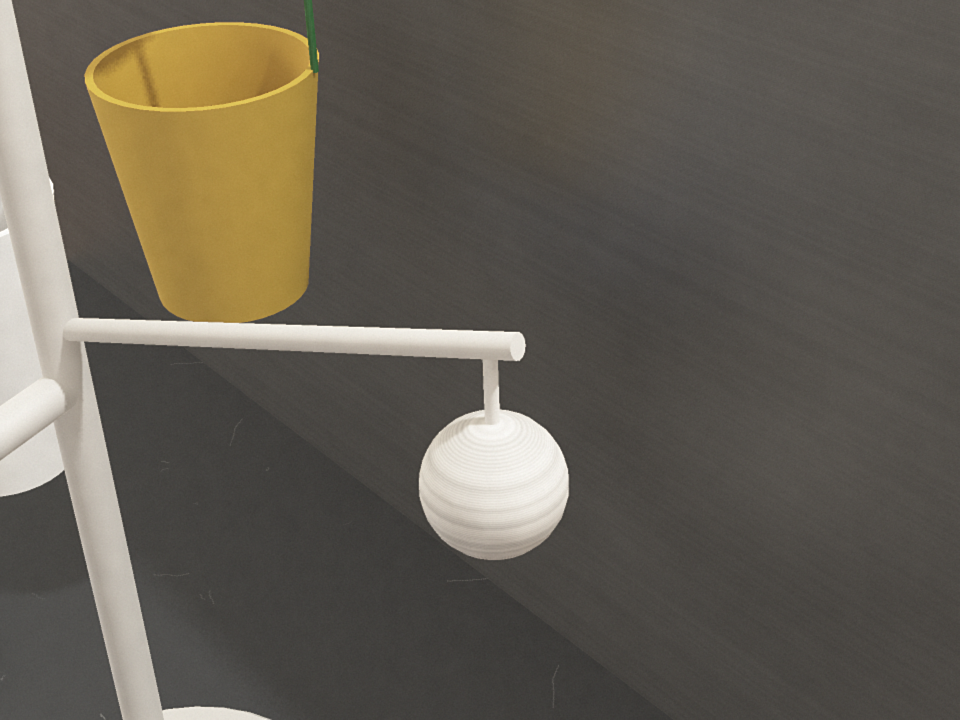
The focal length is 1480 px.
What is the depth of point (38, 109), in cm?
94.6
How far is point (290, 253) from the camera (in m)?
0.573
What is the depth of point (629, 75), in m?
0.511
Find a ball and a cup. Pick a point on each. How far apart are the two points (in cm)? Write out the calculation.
Ball: pixel (493, 485), depth ≈ 37.3 cm
Cup: pixel (215, 162), depth ≈ 53.0 cm
Offset in the image plane ≈ 14.2 cm
Depth offset = 53.0 − 37.3 = 15.7 cm
Straight-line distance = √(offset in the image plane² + depth offset²) = √(14.2² + 15.7²) = 21.2 cm
